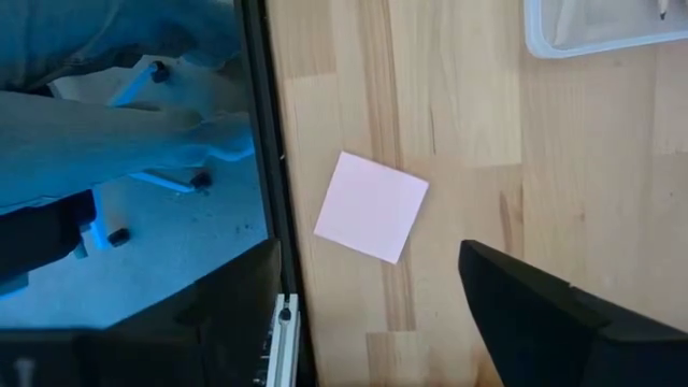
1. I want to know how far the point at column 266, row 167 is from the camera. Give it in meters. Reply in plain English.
Relative to the camera, the point at column 266, row 167 sits at a depth of 0.301 meters.
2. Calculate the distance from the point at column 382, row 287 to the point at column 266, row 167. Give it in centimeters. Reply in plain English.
The direct distance between the point at column 382, row 287 and the point at column 266, row 167 works out to 14.8 centimeters.
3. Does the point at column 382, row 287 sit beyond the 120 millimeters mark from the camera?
yes
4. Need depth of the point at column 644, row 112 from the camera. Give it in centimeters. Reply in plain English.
The estimated depth of the point at column 644, row 112 from the camera is 25.7 centimeters.
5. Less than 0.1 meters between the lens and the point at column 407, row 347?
no
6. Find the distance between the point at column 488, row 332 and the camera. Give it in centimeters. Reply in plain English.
In camera coordinates, the point at column 488, row 332 has a depth of 9.0 centimeters.
